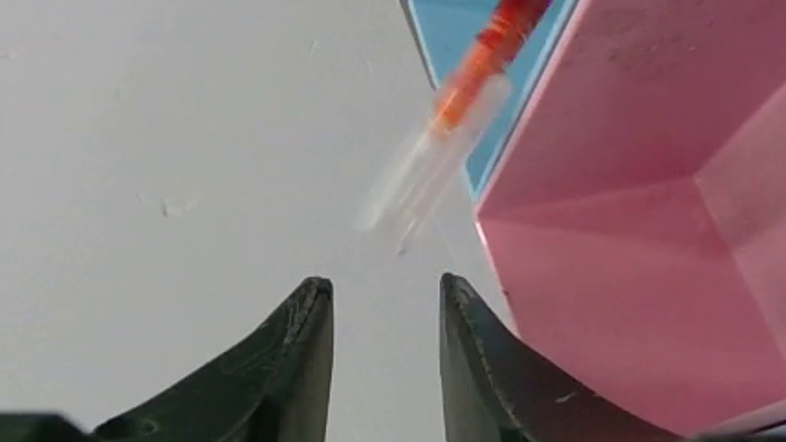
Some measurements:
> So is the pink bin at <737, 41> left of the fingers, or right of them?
It's right for the pink bin at <737, 41>.
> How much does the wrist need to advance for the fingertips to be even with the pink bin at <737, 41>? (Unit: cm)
4.0 centimetres.
